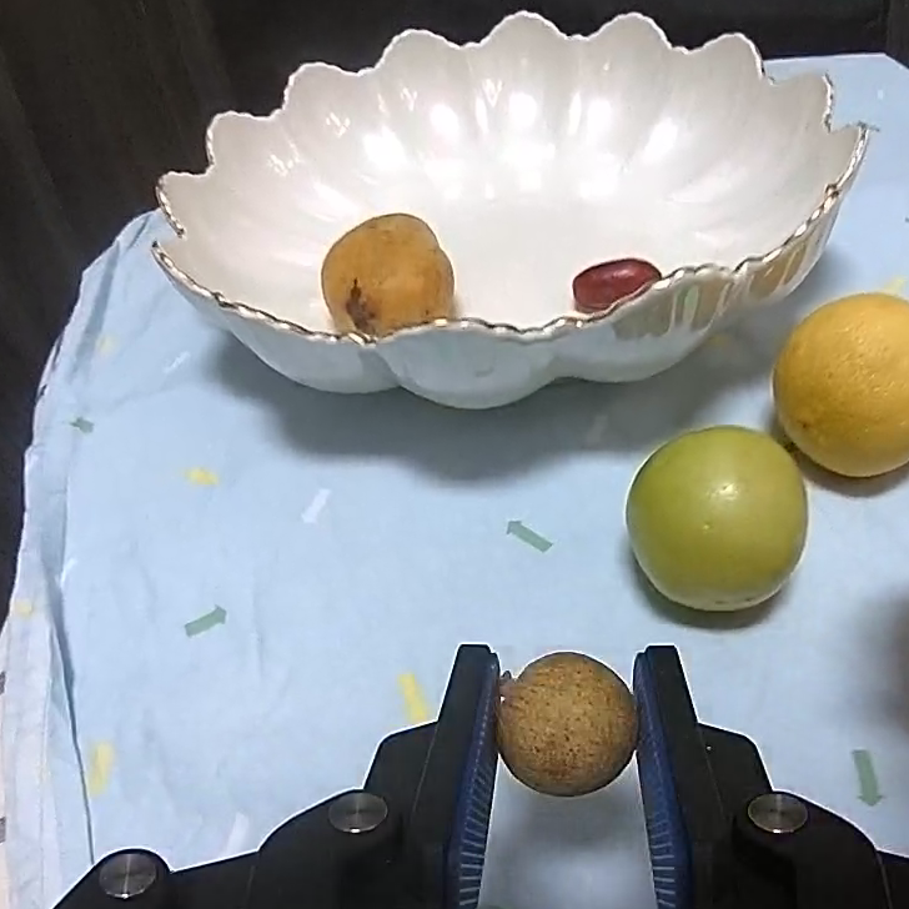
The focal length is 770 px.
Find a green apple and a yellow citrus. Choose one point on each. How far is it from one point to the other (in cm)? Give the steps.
Green apple: pixel (716, 512), depth ~ 17.8 cm
Yellow citrus: pixel (862, 377), depth ~ 20.0 cm
Gap across the image ~ 5.8 cm
Depth gap = 20.0 - 17.8 = 2.2 cm
Straight-line distance = sqrt(gap across the image**2 + depth gap**2) = sqrt(5.8**2 + 2.2**2) = 6.2 cm
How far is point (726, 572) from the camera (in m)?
0.179
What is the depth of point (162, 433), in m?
0.259
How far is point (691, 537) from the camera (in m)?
0.179
